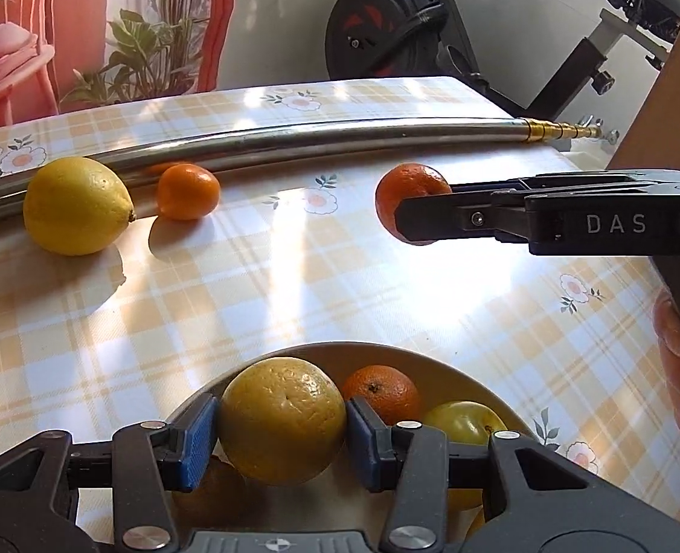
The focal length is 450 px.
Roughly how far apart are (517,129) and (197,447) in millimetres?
510

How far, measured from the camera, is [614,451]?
0.772ft

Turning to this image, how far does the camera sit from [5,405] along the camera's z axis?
0.519 ft

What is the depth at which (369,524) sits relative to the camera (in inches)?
6.72

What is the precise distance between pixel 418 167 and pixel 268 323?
110 mm

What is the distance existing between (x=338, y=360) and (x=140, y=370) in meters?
0.09

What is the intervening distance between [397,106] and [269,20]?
1090 millimetres

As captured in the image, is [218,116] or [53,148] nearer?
[53,148]

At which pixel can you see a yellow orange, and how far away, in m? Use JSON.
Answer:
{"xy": [282, 419], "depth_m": 0.122}

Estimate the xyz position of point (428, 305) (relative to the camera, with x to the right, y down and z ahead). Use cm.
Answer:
(5.5, 1.8, 27.7)

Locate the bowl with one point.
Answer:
(463,373)

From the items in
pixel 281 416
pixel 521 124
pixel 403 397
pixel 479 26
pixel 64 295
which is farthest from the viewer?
pixel 479 26

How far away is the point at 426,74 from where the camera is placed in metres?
1.11

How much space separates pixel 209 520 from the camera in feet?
0.46

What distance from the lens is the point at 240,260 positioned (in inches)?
10.25

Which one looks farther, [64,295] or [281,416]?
[64,295]

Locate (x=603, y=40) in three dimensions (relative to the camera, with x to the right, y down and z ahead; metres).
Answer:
(0.558, -0.482, 0.720)

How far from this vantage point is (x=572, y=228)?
0.13 m

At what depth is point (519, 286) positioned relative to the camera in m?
0.32
